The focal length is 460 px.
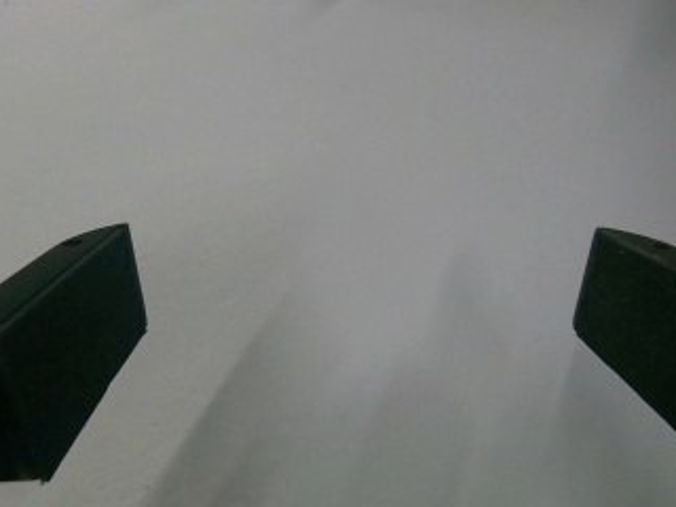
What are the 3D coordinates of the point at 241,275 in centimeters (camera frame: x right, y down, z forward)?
(-3.0, 0.7, 14.1)

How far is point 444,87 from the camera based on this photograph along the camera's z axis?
0.625 feet

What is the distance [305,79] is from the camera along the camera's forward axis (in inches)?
7.75

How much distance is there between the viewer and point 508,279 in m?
0.14

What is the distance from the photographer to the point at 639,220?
0.488 ft

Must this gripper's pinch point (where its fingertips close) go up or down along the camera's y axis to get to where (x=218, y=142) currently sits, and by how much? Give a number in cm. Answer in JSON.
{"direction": "up", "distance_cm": 4.9}

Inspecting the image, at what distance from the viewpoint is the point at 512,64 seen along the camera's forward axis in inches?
7.83

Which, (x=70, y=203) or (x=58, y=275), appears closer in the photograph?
(x=58, y=275)

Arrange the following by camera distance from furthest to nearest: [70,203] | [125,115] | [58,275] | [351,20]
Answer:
[351,20], [125,115], [70,203], [58,275]

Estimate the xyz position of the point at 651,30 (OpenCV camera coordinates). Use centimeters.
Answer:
(14.3, -10.2, 21.1)

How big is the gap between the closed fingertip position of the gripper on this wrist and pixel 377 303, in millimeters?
24

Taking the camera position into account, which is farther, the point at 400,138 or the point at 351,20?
the point at 351,20

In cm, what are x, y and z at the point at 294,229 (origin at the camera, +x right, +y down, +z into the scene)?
(-1.4, -0.8, 15.1)

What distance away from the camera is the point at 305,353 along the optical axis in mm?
126

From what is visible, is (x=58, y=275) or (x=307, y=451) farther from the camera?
(x=307, y=451)

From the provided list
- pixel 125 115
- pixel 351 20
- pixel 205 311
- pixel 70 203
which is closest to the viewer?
pixel 205 311

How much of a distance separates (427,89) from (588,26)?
0.299 ft

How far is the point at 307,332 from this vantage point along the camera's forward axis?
130mm

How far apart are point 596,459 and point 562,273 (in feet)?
0.17

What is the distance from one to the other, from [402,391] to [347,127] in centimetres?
10.4

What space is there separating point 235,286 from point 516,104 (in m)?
0.13

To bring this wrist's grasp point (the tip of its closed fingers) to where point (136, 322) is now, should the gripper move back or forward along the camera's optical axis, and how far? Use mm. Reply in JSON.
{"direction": "back", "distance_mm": 28}

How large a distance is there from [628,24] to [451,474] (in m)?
0.22

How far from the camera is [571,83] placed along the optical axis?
19.0 centimetres

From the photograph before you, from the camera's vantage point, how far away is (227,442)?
0.372 ft

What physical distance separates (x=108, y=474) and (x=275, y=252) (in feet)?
0.24

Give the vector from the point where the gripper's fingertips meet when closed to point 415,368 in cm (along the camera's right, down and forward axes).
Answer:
(1.3, 2.4, 1.1)
